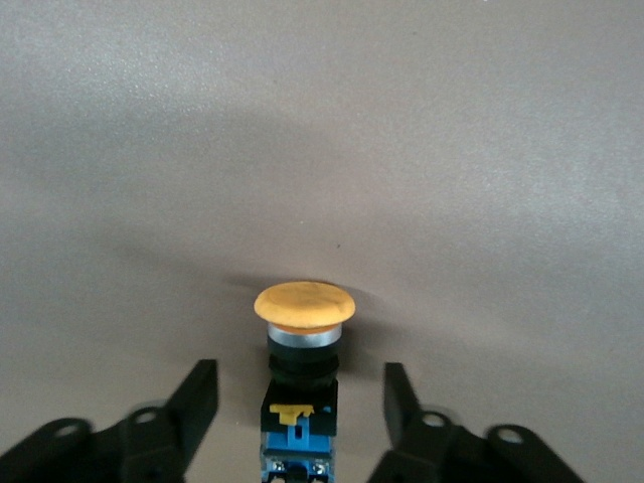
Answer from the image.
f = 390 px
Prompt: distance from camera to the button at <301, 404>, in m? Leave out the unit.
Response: 0.142

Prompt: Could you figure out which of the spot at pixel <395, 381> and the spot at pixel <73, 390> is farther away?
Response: spot at pixel <73, 390>

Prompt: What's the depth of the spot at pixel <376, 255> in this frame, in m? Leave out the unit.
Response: 0.165

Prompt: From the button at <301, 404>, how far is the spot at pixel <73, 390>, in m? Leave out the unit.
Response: 0.122

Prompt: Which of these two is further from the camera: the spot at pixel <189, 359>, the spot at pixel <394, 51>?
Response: spot at pixel <189, 359>

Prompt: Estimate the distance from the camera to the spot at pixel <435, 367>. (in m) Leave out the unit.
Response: 0.174

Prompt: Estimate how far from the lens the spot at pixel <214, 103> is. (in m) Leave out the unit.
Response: 0.156

